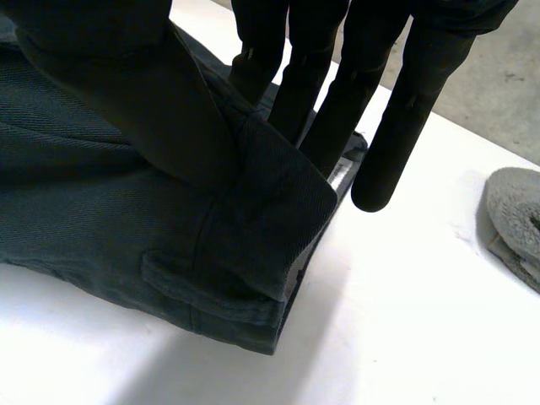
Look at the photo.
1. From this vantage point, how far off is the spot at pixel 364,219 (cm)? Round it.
It's roughly 31 cm from the lens.
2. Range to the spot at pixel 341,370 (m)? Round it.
0.19 m.
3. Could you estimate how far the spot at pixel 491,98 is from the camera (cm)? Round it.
The spot at pixel 491,98 sits about 59 cm away.
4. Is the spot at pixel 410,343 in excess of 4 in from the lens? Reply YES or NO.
YES
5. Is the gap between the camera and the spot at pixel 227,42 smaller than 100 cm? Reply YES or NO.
YES
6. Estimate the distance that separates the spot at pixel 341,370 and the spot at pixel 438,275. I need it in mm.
I get 138 mm.
